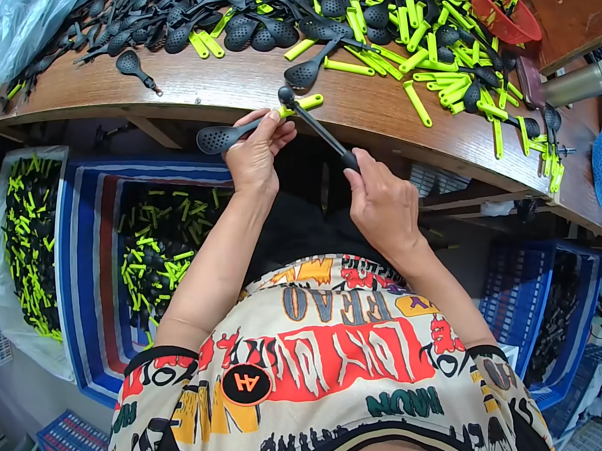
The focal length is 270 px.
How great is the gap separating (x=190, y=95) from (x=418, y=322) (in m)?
0.423

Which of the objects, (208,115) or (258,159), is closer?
(258,159)

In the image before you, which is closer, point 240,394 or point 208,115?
point 240,394

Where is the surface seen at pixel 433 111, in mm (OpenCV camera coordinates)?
(204, -179, 357)

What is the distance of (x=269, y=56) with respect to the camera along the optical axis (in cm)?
35.0

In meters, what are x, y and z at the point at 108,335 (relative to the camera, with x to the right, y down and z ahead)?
(-0.819, 0.455, 0.855)

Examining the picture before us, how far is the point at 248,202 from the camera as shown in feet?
1.061

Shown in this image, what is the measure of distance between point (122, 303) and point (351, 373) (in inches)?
46.12

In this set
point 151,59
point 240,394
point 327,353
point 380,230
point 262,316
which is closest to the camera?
point 240,394

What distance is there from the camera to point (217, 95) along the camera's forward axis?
347mm

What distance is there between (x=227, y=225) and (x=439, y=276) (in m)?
0.272

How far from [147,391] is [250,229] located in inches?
8.87

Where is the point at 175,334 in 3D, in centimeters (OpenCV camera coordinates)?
(-15.1, 12.8, 27.7)

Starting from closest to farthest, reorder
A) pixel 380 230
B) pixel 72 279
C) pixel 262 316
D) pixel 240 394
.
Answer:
pixel 240 394 < pixel 262 316 < pixel 380 230 < pixel 72 279

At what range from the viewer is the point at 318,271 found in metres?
0.354

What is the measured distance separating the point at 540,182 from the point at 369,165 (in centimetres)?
40.7

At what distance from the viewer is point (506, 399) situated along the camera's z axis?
160 millimetres

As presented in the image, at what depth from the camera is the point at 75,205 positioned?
2.223 ft

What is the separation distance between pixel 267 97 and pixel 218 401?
1.184 feet

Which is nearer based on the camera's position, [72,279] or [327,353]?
[327,353]

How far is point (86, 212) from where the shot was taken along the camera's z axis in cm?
73.5

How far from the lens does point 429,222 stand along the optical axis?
110.9cm

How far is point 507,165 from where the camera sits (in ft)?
1.188
